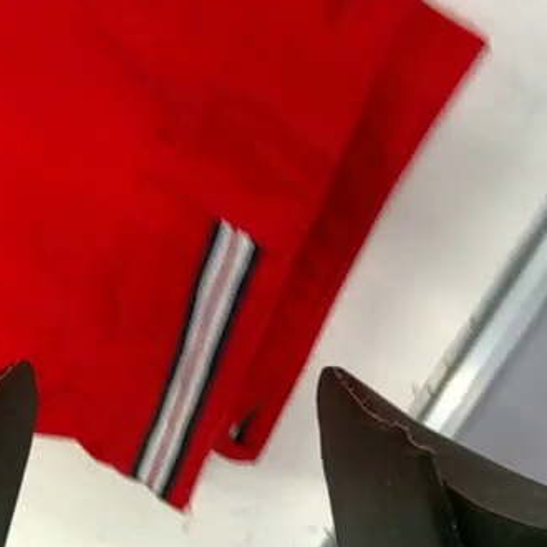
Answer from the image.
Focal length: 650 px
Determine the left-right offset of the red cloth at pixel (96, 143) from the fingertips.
3.1 cm left

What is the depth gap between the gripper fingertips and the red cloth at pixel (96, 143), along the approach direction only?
10.7 cm

